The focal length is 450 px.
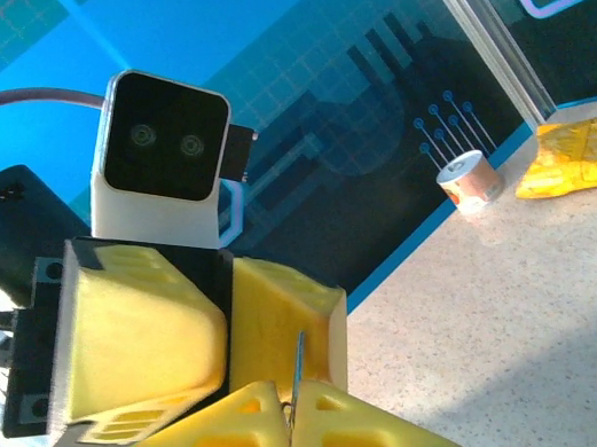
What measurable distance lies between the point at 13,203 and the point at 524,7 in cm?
79.3

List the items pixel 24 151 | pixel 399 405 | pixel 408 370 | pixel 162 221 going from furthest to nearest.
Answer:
pixel 24 151, pixel 408 370, pixel 399 405, pixel 162 221

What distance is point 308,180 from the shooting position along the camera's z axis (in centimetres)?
74.4

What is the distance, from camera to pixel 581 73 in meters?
0.733

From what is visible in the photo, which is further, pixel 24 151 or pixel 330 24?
pixel 330 24

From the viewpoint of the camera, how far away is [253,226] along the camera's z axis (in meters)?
0.725

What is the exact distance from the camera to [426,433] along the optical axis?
2.70 inches

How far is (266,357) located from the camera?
4.78 inches

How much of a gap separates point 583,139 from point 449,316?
26.3cm

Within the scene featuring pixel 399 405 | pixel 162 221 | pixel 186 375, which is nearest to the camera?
pixel 186 375

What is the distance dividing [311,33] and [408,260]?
15.46 inches

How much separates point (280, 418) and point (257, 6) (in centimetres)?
73.5

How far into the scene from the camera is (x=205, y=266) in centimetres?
16.9

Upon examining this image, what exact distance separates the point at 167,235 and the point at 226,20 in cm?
60.9

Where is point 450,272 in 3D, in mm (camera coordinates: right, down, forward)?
(200, 64, 594)

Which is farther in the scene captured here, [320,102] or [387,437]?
[320,102]

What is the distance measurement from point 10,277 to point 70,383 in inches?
5.27

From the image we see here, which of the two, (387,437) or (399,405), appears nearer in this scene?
(387,437)

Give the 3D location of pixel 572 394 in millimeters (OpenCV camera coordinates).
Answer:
(210, 131, 342)

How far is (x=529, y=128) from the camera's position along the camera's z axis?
81.4 centimetres

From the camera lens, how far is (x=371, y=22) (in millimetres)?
754

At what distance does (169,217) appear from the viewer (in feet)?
0.569

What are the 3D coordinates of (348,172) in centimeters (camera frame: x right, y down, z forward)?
(8.4, -8.5, 76.0)
